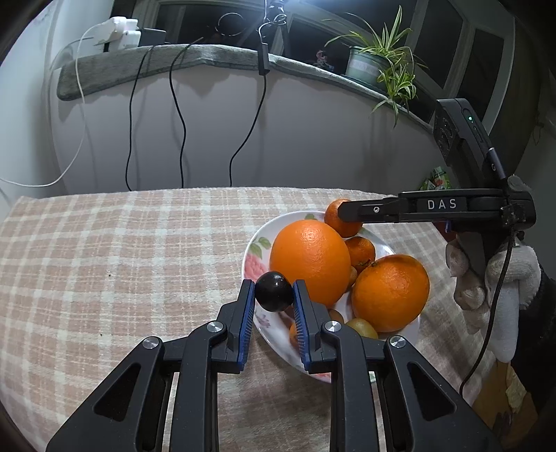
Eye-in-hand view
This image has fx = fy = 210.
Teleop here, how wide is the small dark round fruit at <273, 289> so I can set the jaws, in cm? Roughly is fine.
Roughly 2 centimetres

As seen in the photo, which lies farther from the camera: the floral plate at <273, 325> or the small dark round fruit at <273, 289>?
The floral plate

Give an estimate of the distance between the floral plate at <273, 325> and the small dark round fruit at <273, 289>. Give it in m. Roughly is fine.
Roughly 0.04 metres

